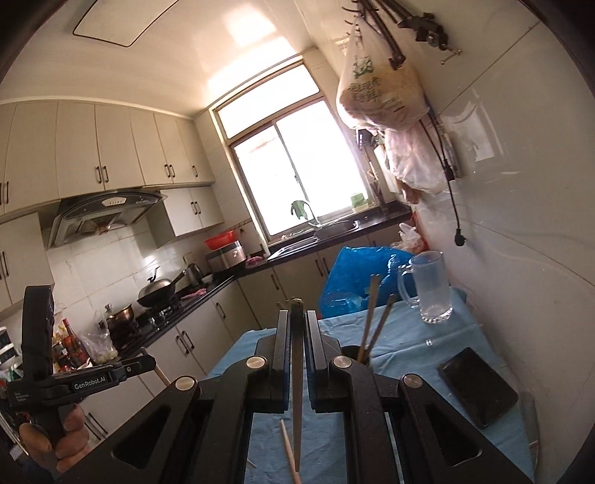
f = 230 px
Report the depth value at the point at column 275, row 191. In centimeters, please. 226.6 cm
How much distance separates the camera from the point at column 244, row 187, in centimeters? 228.8 cm
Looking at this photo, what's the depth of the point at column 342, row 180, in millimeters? 2022 mm
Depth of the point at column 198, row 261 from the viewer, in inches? 88.4 in
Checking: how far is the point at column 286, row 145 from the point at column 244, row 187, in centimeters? 62.6 cm
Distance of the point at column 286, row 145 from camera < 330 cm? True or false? true
